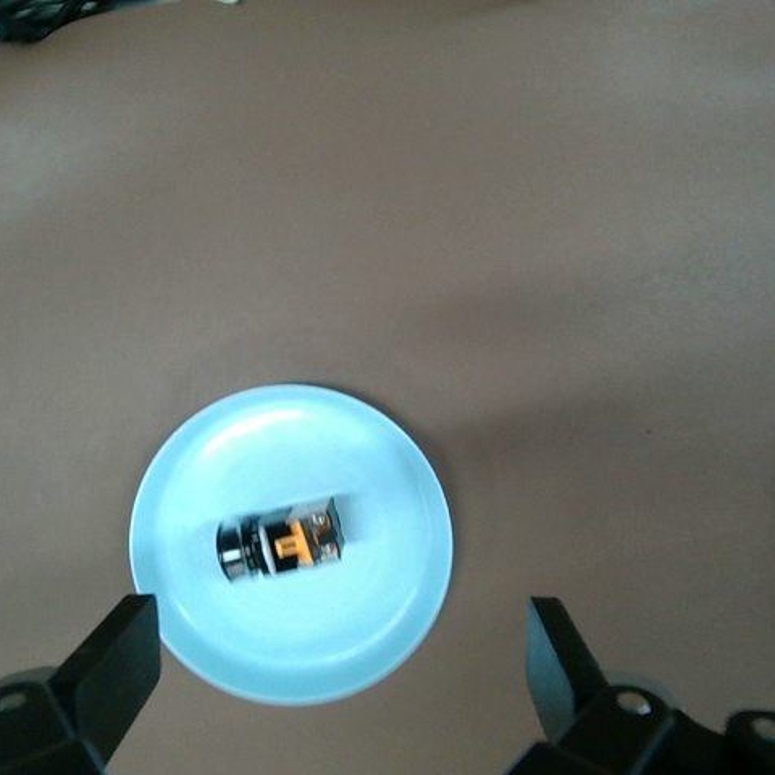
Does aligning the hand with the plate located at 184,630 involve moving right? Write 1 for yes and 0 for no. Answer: 0
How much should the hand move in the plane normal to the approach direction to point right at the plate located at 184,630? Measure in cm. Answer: 10.6 centimetres to the left, then 9.4 centimetres down.
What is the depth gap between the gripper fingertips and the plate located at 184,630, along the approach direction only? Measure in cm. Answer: About 19.4 centimetres.
